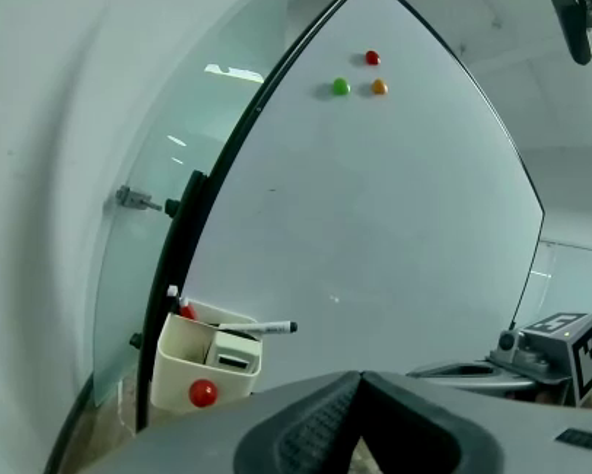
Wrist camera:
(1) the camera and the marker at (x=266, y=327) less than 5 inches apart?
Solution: no
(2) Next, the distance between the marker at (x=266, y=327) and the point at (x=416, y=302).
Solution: about 13.3 inches
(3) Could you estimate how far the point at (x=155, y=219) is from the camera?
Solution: about 44.2 inches
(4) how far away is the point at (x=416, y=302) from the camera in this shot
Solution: about 16.7 inches
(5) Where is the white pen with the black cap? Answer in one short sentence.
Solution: It is lying across the top of the cream holder.
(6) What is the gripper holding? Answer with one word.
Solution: Nothing
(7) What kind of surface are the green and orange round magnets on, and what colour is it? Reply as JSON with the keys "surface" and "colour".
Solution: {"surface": "whiteboard", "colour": "white"}
